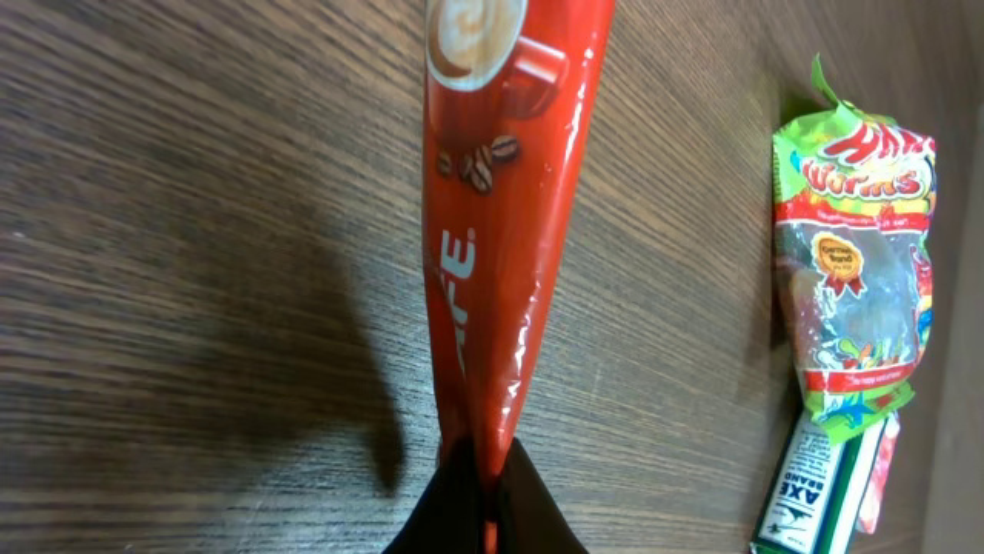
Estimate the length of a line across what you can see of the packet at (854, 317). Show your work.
Real size ≈ 14.1 cm
Endpoints: (854, 108), (854, 434)
Size in the image = 434 - 108 = 326 px
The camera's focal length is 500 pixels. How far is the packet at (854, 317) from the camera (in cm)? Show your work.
Distance = focal length * real size / size in the image = 500 * 14.1 / 326 = 21.6 cm
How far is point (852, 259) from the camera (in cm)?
22.0
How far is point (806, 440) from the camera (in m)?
0.240
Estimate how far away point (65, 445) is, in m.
0.073
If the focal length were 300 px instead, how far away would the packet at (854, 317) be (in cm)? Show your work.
Distance = focal length * real size / size in the image = 300 * 14.1 / 326 = 13.0 cm
